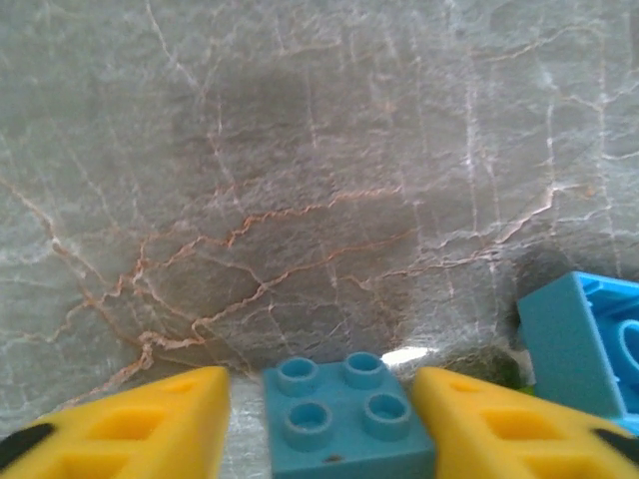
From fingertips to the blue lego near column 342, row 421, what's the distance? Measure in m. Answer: 0.015
